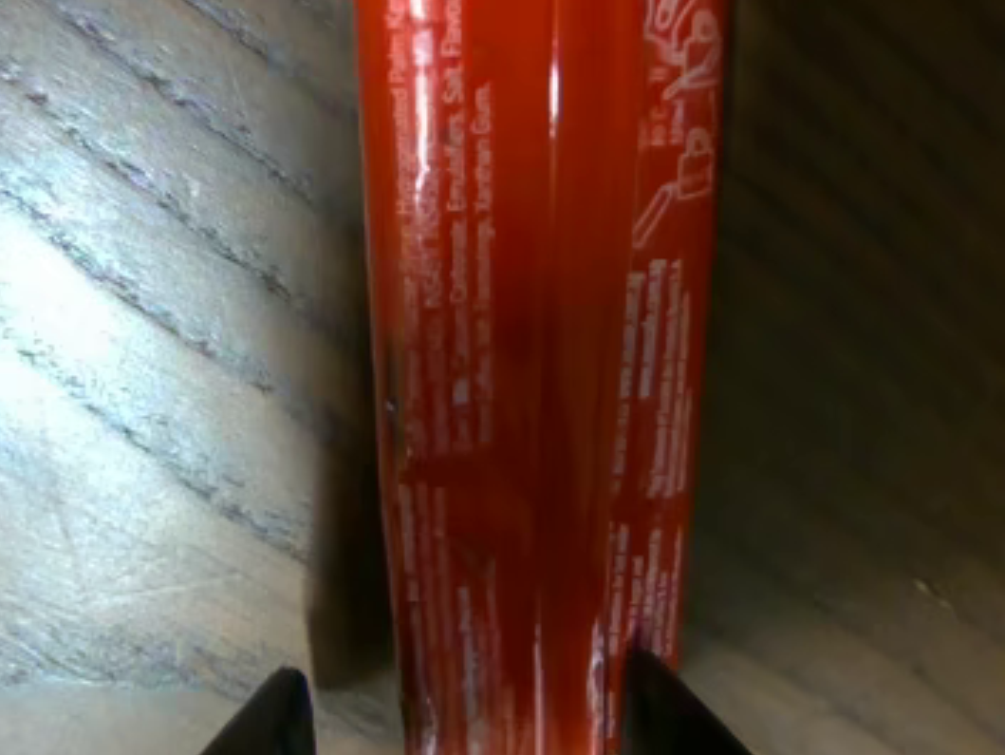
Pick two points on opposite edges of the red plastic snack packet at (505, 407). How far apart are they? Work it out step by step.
Actual size ≈ 2.8 cm
Opposite edges: (380, 407), (696, 407)
Size in the image = 696 − 380 = 316 px
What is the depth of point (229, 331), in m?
0.085
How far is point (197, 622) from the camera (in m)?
0.099
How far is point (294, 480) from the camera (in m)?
0.092
